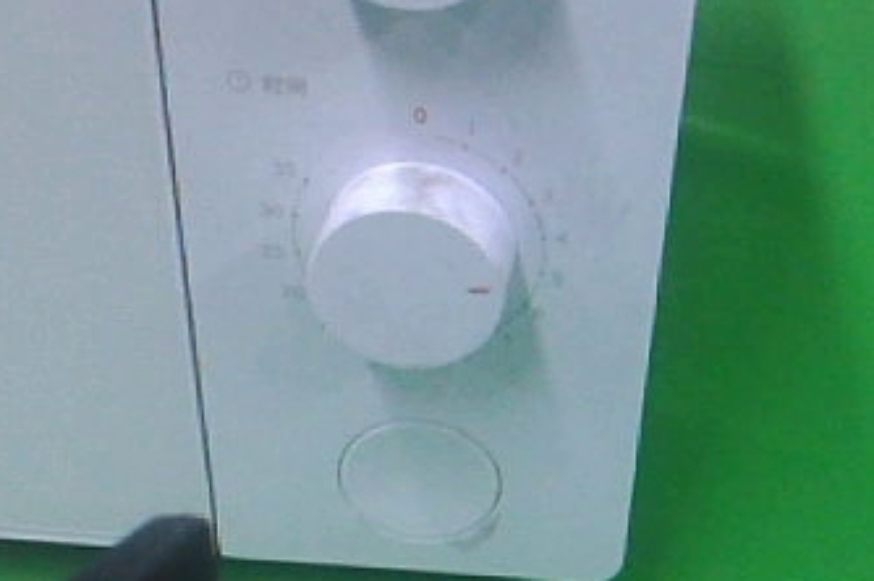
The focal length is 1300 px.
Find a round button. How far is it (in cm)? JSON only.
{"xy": [419, 480], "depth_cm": 28.5}
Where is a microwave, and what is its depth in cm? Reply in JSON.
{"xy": [234, 37], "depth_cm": 23.0}
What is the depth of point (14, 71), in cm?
23.5
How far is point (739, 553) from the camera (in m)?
0.34
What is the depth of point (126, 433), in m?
0.28
